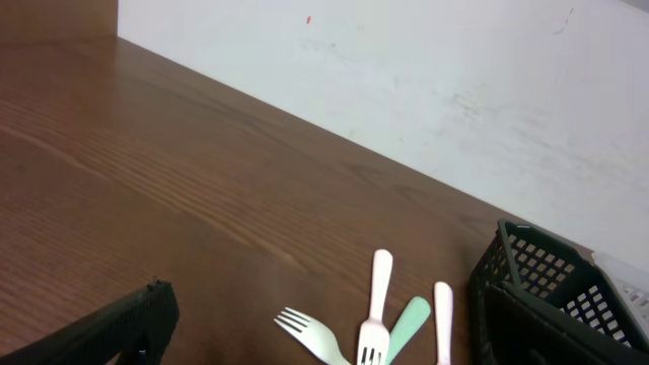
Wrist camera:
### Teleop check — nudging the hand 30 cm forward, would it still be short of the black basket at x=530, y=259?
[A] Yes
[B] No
B

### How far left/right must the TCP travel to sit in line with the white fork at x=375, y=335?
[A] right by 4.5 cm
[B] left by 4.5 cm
A

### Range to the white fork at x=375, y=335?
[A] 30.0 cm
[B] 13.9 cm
A

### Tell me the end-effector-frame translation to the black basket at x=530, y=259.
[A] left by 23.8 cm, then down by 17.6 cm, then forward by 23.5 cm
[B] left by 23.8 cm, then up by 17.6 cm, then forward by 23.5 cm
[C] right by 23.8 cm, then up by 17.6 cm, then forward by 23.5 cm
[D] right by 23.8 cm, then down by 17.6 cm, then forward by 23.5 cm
D

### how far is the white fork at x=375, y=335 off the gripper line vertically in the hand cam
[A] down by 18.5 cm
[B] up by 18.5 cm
A

